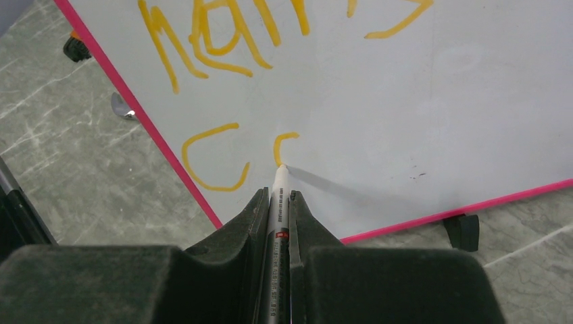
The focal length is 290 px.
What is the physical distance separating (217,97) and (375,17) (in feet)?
0.304

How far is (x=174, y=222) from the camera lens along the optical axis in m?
0.296

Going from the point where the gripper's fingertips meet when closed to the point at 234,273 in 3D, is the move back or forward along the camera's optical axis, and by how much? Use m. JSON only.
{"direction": "back", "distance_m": 0.091}

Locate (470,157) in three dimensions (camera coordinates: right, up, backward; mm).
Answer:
(117, 2, -190)

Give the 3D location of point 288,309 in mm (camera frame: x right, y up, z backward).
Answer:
(-1, -42, -82)

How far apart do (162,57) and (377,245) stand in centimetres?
20.9

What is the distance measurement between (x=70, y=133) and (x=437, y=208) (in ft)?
1.368

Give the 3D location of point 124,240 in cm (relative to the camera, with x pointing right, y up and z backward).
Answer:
(-17.6, -8.4, -30.6)

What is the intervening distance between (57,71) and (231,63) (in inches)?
15.07

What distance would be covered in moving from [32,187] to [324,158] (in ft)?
1.251

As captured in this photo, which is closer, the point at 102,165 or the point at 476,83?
the point at 476,83

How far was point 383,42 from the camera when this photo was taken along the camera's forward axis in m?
0.151

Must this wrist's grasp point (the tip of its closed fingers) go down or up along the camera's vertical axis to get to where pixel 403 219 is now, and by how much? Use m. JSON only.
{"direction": "down", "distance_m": 0.026}

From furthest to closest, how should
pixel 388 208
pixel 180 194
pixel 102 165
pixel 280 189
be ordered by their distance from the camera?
pixel 102 165 → pixel 180 194 → pixel 388 208 → pixel 280 189

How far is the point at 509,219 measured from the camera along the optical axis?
0.739 feet

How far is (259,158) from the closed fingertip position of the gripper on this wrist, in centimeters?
4.6

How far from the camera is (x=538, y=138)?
0.183 metres

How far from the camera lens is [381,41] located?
150 millimetres

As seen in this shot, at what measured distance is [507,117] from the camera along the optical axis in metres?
0.175

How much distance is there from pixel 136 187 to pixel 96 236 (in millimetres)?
69

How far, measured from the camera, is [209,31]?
0.482 ft

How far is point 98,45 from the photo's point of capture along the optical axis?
15.1 centimetres

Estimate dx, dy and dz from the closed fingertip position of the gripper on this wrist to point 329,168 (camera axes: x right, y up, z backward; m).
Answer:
(0.030, 0.014, -0.043)

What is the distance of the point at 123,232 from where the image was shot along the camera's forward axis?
30.8 cm

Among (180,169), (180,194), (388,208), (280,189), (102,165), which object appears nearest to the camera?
(280,189)

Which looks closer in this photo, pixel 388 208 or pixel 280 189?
pixel 280 189
